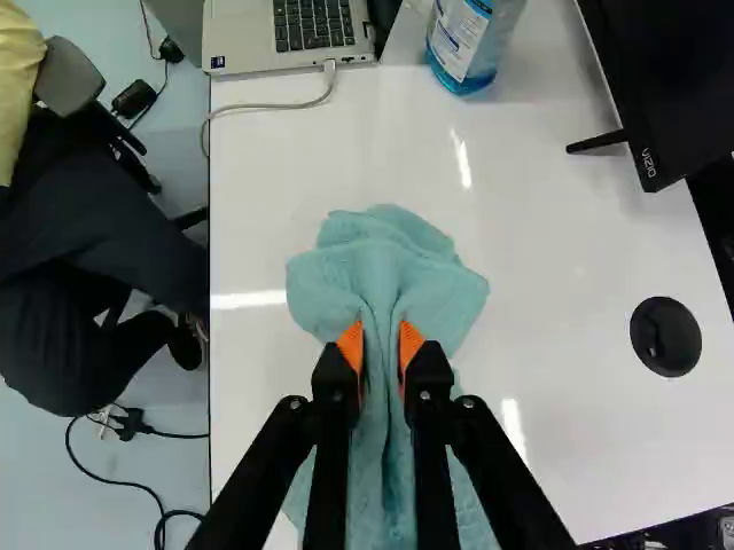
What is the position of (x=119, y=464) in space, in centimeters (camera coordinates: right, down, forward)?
(-91.9, 63.8, 94.3)

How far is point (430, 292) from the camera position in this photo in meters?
0.181

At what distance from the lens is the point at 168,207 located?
1124 mm

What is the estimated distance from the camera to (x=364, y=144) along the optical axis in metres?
0.339

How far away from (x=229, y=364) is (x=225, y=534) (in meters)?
0.235

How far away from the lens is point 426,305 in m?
0.181

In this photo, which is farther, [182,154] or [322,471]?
[182,154]

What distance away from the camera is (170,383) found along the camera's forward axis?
3.274ft

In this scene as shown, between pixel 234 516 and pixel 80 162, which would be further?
pixel 80 162

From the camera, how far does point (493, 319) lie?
0.987 feet

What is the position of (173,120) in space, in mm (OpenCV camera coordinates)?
(-915, -743, 1206)

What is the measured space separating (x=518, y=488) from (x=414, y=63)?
1.513 feet

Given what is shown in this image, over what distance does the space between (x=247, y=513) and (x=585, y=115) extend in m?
0.515

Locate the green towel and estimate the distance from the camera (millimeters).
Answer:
(384, 269), 177 millimeters

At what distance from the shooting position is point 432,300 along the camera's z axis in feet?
0.598

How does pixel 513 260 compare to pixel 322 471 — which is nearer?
pixel 322 471

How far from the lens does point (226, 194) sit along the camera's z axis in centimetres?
32.2

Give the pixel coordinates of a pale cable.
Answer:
[276, 105]

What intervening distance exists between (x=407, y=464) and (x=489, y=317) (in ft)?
0.655
